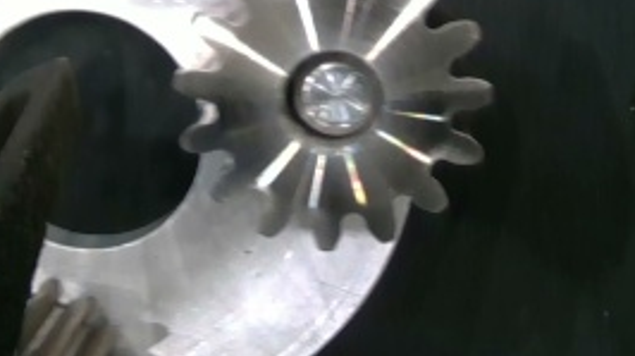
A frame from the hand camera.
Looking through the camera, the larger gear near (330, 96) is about 11.4cm away.
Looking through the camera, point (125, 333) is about 17.1cm away.
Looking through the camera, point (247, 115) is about 11.6cm away.
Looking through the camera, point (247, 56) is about 11.4cm away.
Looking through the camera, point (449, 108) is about 11.9cm away.
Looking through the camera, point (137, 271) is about 16.7cm away.
